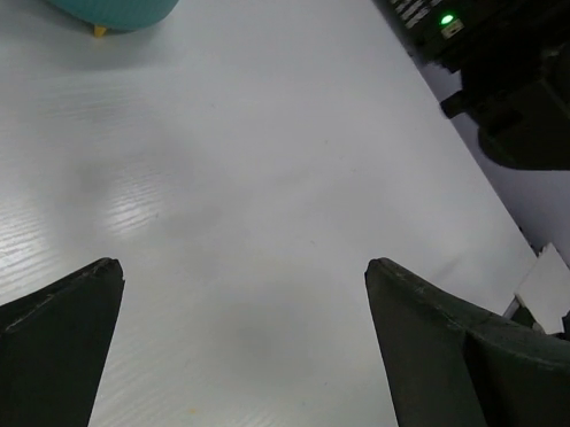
Q: The surface at (x=241, y=110) and the surface at (x=170, y=305): which one is nearer to the camera? Answer in a sentence.
A: The surface at (x=170, y=305) is closer.
Q: Depth to the surface at (x=46, y=264), please. Tell me briefly.
A: Roughly 26.3cm.
Q: Now find how far the surface at (x=241, y=110) is from the surface at (x=46, y=264). Tell me briefly.
A: About 23.1cm, straight-line.
Q: Camera-to-surface at (x=268, y=99) range? Answer in a sentence.
A: I'd estimate 45.7cm.
Q: Depth of the surface at (x=270, y=302) from the viewer? Answer in a sentence.
A: The surface at (x=270, y=302) sits about 35.3cm away.
